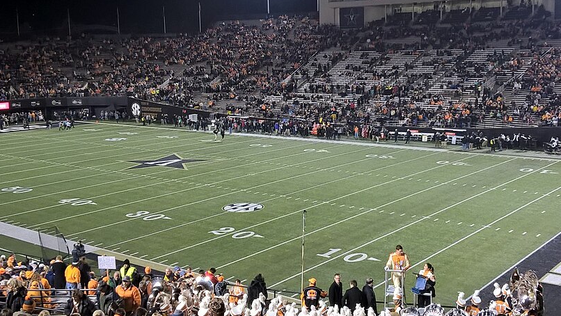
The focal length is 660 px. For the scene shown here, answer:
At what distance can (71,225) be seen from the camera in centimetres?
2145

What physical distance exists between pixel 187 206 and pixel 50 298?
38.9ft

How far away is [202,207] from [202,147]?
16310 mm

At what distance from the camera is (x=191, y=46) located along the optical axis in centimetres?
7264

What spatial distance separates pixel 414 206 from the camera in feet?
74.6

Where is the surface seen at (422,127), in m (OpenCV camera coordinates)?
(8.91, -1.89, 41.02)

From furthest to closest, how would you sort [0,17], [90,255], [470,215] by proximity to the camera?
[0,17], [470,215], [90,255]

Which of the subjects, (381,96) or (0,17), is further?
(0,17)

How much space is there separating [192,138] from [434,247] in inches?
1150

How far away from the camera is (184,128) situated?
2049 inches

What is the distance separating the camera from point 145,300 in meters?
11.8

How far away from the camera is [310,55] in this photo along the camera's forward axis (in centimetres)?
6308

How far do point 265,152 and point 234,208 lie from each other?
46.0 ft

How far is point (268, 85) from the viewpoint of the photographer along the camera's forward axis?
58.6m

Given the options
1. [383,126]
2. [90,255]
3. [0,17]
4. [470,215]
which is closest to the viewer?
[90,255]

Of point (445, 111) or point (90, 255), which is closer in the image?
point (90, 255)

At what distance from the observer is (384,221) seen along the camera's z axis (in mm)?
20707

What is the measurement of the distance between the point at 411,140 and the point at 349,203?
62.5ft

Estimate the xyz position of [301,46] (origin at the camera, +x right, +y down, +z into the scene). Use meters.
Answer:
(2.06, -11.16, 65.98)

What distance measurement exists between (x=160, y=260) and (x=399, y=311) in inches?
344

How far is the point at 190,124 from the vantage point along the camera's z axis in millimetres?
52138

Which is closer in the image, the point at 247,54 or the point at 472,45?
the point at 472,45

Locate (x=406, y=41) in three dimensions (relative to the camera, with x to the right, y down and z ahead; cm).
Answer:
(1145, -1057, 5941)
